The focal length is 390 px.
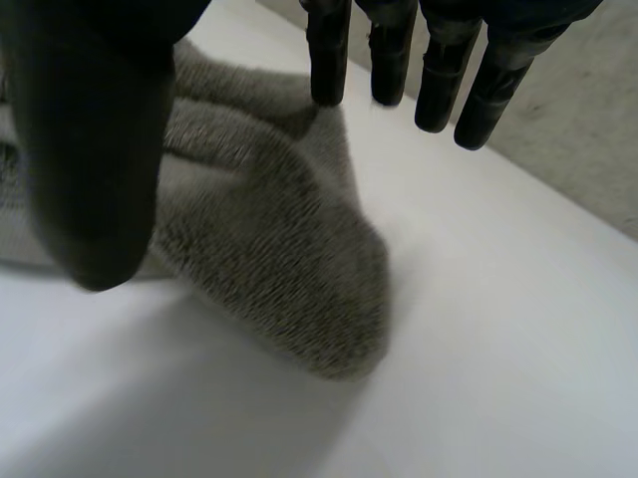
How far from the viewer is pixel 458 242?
350mm

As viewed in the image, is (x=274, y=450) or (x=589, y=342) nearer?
(x=274, y=450)

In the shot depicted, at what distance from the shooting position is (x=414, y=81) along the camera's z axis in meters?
0.62

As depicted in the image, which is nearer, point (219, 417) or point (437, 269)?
point (219, 417)

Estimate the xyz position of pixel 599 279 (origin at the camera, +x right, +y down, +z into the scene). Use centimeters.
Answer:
(29.5, 4.5, 40.3)

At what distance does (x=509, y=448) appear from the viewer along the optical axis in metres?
0.22

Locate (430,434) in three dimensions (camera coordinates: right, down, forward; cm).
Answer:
(6.4, 11.1, 21.8)

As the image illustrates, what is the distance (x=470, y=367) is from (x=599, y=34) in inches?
18.74

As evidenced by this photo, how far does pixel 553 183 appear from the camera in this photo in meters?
0.56

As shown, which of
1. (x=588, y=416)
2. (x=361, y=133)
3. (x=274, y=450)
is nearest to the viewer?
(x=274, y=450)

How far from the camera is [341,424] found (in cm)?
20.6

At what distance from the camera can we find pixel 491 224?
0.40 meters

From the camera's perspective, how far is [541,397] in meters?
0.26

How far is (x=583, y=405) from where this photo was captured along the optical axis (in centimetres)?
26.4

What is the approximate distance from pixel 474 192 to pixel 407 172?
0.289ft

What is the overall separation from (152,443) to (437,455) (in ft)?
0.47

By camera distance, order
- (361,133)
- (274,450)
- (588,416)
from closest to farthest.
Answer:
(274,450) → (588,416) → (361,133)

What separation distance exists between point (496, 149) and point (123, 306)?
1.823 feet

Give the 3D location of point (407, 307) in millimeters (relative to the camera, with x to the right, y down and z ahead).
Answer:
(64, 50, 276)

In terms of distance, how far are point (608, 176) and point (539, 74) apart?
0.17 metres

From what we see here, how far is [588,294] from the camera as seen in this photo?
14.65 inches

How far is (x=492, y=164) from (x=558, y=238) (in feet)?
0.46

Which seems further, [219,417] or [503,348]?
[503,348]
